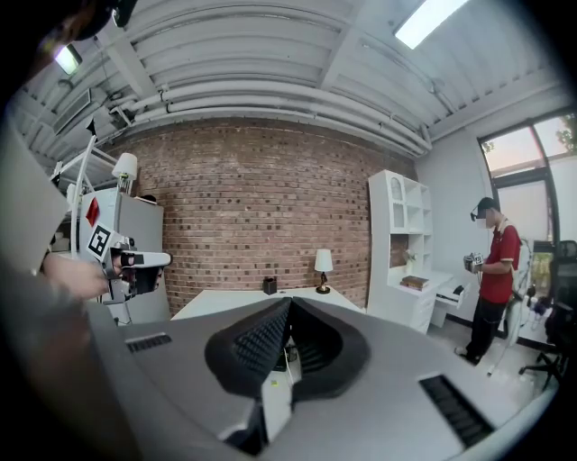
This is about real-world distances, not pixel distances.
[request] How far is pixel [266, 143] to pixel [257, 209]?
[reply] approximately 2.3ft
[request] Tell me the distance from the viewpoint to pixel [257, 209].
[reply] approximately 4.0ft
[request] In terms of distance from the camera, does pixel [370, 211] exceed pixel [407, 220]? (Y/N)
[reply] Y
[request] How much is the distance from pixel [260, 263] to pixel [370, 211]?
[reply] approximately 4.5ft
[request] Tell me the distance from the viewpoint to pixel [313, 112].
[reply] approximately 3.9ft
[request] What's the z-distance of pixel [260, 263] from the camera?
[reply] approximately 4.0ft
[request] Please determine how far apart pixel [315, 121] and pixel [407, 220] are.
[reply] approximately 5.0ft
[request] Checking: how far is pixel [266, 143] from my camera right now?
[reply] approximately 4.1ft
